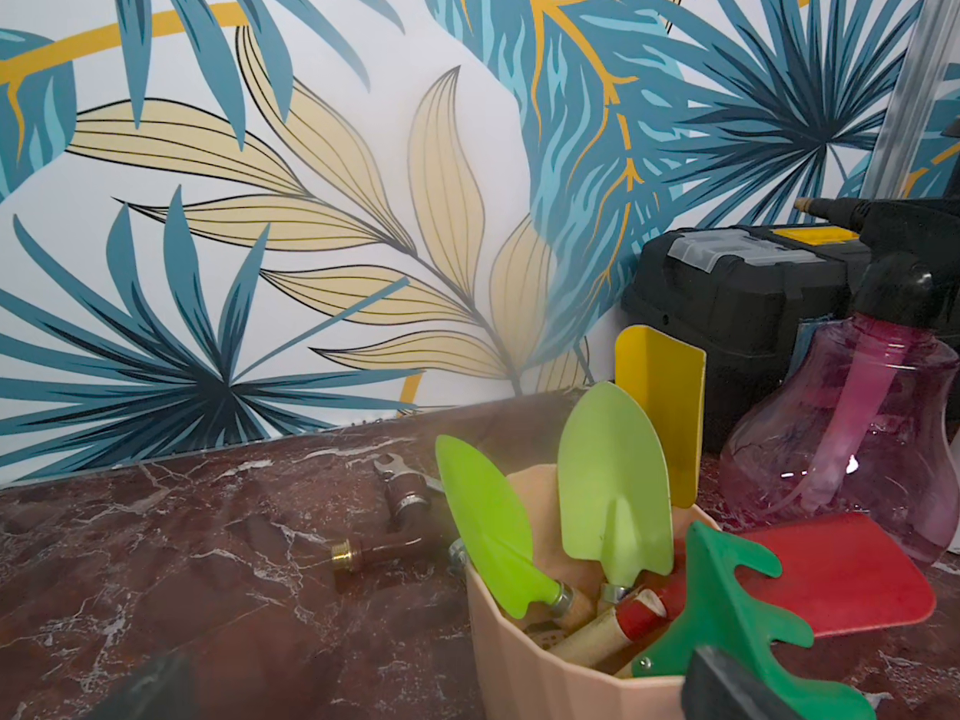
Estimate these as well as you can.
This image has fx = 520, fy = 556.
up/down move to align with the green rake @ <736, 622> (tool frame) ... down 73 mm
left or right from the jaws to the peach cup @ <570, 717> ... right
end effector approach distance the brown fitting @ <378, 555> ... 237 mm
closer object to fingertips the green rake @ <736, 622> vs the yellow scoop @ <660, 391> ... the green rake
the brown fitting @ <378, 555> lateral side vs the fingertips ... left
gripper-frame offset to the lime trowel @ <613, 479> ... right 103 mm, down 95 mm and forward 179 mm
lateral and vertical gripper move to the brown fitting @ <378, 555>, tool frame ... left 44 mm and down 208 mm
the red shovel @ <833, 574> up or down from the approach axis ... down
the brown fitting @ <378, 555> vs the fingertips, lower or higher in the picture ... higher
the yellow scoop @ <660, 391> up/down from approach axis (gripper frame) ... down 44 mm
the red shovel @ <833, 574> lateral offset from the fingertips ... right 170 mm
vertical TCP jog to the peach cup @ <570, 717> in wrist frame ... down 133 mm
